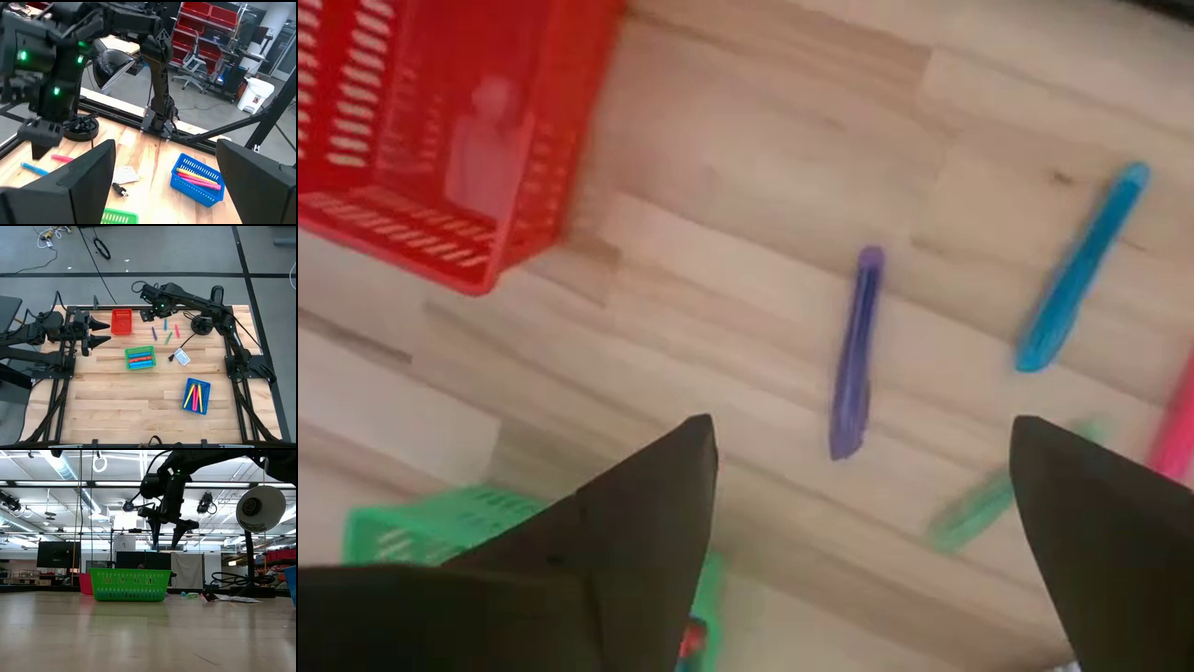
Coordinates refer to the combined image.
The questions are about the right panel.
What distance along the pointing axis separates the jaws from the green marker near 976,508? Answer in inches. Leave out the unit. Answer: 4.7
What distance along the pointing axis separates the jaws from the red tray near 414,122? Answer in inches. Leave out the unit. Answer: 7.0
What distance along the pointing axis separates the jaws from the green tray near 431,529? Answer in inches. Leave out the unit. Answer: 3.9
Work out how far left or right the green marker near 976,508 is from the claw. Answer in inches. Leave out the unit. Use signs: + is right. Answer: 2.4
